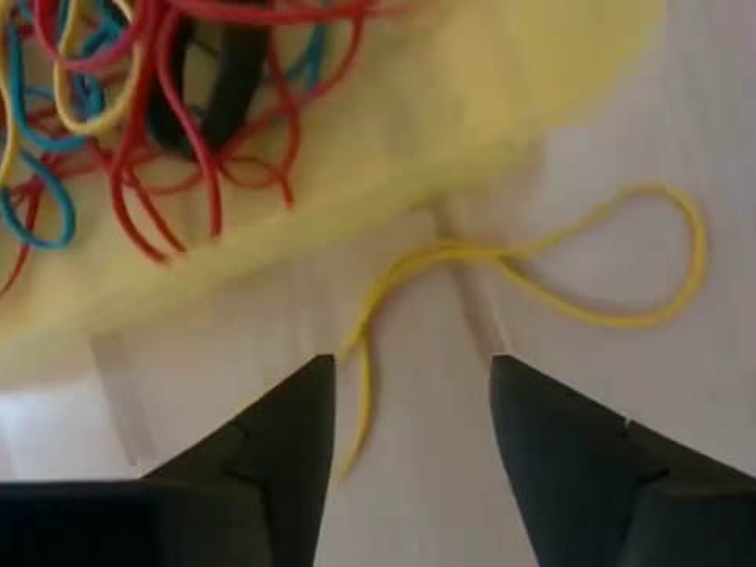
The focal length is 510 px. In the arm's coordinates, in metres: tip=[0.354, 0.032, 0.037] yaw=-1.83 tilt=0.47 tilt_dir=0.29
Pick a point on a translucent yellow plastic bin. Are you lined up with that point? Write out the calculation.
Translucent yellow plastic bin: at (478, 71)
Where the gripper would land: (435, 363)
Offset right in the picture ≈ 0.012 m
Offset up in the picture ≈ 0.078 m
Picture right, in the arm's axes = (cos(yaw), sin(yaw)) = (cos(-1.83), sin(-1.83)) = (-0.256, -0.967)
Picture up, in the arm's axes = (-sin(yaw), cos(yaw)) = (0.967, -0.256)
Move = offset right × picture right + offset up × picture up = 0.012 × (-0.256, -0.967) + 0.078 × (0.967, -0.256) = (0.072, -0.032) m
Goal = tip + move = (0.354, 0.032) + (0.072, -0.032) = (0.426, 0.000) m
Length of the move = √(0.072² + (-0.032)²) = 0.079 m
Lined up (within 0.02 m)? 0.079 ≥ 0.02, so no
